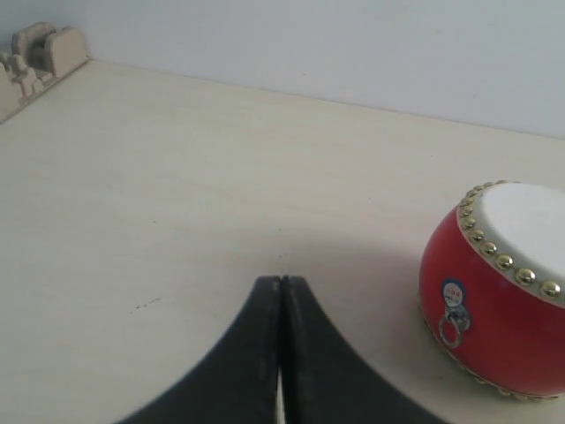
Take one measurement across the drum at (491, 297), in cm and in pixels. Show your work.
Actual size ≈ 13.7 cm
Edges: (491, 182), (491, 384)
Size in the image = 384 - 182 = 202 px
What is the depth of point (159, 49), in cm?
65.9
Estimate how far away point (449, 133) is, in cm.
63.6
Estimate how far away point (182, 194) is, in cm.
43.8
